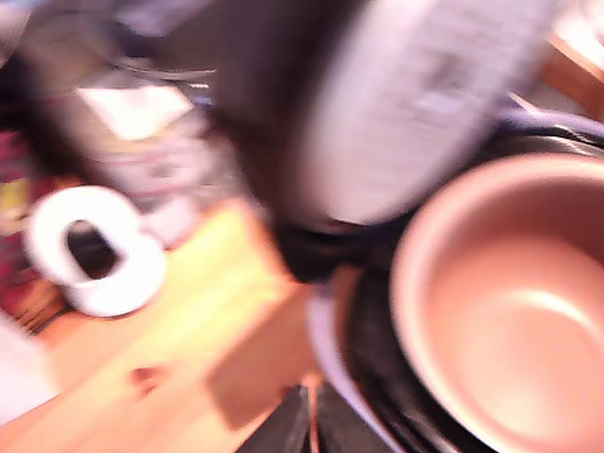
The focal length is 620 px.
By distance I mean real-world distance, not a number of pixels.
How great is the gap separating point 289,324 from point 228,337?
52mm

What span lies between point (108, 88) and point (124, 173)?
82 mm

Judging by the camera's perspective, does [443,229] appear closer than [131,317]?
Yes

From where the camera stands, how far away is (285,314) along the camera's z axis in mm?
507

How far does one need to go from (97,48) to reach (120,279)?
0.21m

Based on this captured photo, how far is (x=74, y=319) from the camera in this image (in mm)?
521

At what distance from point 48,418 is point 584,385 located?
0.39 metres

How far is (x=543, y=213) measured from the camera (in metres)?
0.35

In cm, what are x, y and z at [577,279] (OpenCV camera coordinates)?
(15.8, 3.0, 35.9)

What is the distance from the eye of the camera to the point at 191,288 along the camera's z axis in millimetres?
527

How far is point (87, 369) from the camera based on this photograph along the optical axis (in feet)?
1.63

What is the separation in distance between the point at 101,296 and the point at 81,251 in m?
0.04

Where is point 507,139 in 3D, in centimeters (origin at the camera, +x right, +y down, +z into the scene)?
(12.0, -5.0, 36.7)

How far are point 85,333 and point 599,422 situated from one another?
15.35 inches

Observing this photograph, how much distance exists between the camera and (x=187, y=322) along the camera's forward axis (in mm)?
510

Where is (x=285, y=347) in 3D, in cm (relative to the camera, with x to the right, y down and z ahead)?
(-1.3, 9.7, 49.2)

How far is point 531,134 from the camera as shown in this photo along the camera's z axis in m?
0.37

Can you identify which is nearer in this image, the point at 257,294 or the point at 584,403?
the point at 584,403

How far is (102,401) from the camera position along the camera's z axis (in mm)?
483

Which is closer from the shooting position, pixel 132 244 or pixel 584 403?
pixel 584 403

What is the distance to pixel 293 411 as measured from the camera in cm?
11.4
